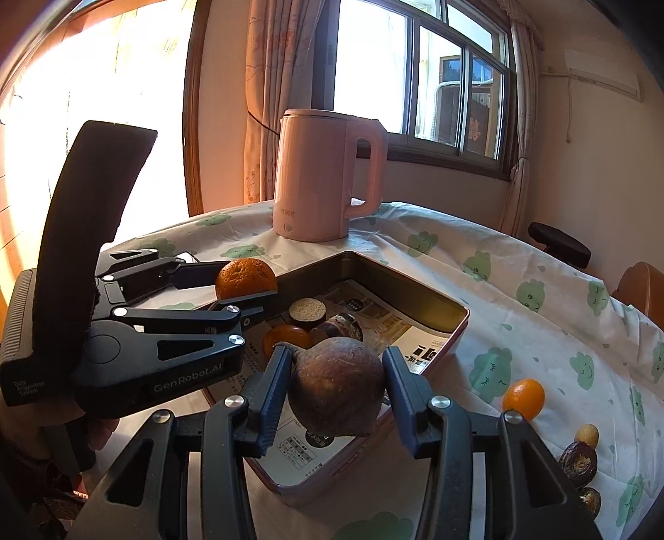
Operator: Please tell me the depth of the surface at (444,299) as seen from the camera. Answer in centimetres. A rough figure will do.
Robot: roughly 21 centimetres
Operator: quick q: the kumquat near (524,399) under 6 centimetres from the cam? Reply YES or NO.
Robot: NO
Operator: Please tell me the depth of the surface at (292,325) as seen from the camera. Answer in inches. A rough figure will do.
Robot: roughly 8 inches
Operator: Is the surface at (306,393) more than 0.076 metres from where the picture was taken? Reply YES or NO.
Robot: YES
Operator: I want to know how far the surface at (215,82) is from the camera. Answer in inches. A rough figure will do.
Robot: roughly 27 inches
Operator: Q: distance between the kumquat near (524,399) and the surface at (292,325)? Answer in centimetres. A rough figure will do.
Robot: roughly 19 centimetres
